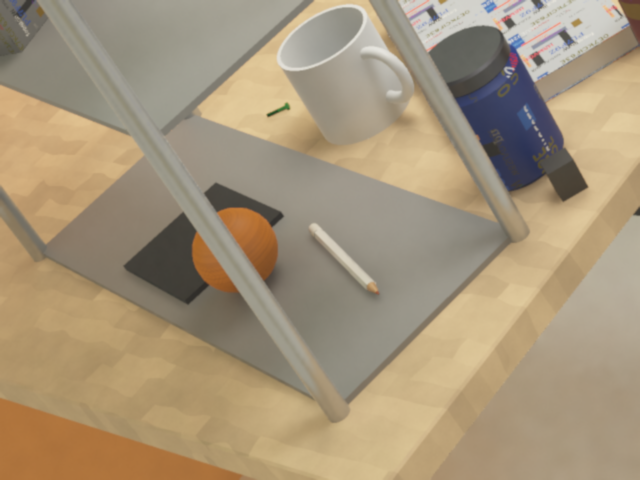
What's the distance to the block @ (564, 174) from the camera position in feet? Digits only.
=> 4.8
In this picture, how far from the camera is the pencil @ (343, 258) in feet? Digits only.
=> 5.1
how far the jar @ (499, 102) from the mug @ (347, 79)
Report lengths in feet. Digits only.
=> 0.7
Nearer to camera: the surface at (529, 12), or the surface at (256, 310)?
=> surface at (256, 310)
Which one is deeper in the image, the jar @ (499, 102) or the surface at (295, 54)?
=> surface at (295, 54)
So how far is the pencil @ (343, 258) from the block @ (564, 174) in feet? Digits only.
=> 0.6
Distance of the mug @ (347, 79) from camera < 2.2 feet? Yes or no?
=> no
